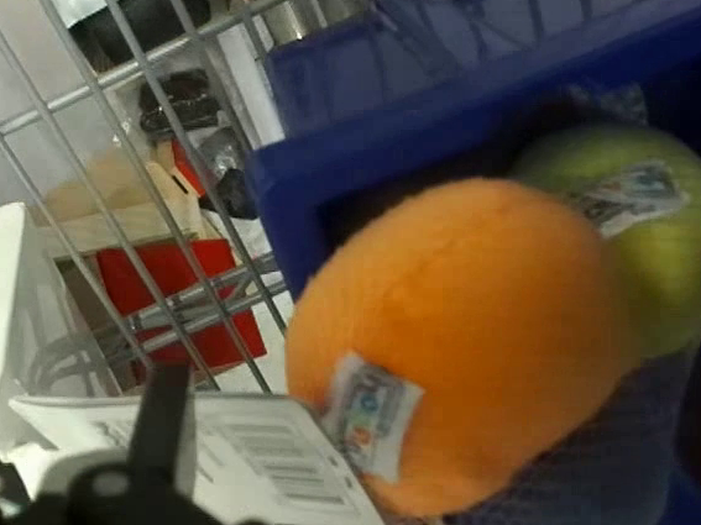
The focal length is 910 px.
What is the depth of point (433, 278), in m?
0.168
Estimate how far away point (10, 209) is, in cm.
33.9
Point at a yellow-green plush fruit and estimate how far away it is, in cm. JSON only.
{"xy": [668, 247], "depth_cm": 18.6}
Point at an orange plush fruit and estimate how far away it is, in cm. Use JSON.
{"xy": [469, 334], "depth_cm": 16.7}
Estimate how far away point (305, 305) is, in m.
0.190
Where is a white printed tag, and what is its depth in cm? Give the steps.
Position in the image: (375, 414)
Edges: (328, 404), (407, 430)
Apparent size = √((407 - 328)² + (430 - 404)²) = 83 px
Actual size ≈ 1.6 cm
Depth = focal length × actual size / apparent size = 910 × 1.6 / 83 = 17.5 cm
